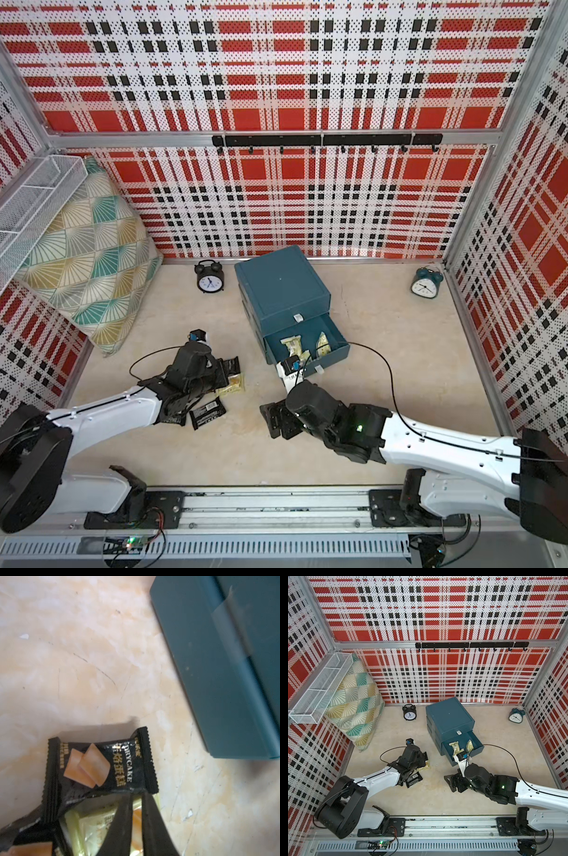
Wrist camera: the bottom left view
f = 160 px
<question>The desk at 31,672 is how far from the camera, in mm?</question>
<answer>131 mm</answer>
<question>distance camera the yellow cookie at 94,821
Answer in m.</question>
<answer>0.115 m</answer>
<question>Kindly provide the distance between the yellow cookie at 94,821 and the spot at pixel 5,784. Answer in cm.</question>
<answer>6.8 cm</answer>
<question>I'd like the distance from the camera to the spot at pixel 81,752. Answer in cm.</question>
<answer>11.4 cm</answer>
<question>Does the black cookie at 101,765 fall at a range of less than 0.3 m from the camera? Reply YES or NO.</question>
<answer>YES</answer>
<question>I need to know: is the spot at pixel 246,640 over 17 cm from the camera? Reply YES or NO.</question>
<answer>NO</answer>
